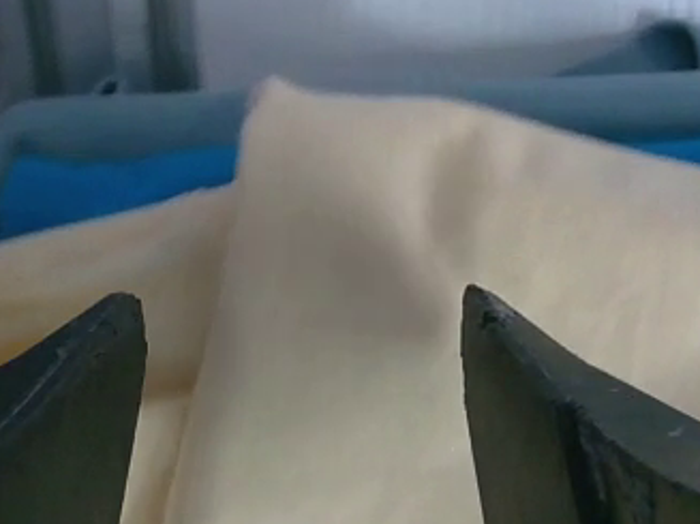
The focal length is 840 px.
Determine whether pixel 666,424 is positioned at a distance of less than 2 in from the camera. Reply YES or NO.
NO.

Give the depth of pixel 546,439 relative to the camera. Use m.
The depth is 0.098 m.

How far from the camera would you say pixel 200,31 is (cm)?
20.7 cm or so.

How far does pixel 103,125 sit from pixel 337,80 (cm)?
Just about 6.1 cm.

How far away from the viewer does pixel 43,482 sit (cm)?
Its depth is about 9.3 cm.

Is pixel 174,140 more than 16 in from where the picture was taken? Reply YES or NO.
NO.

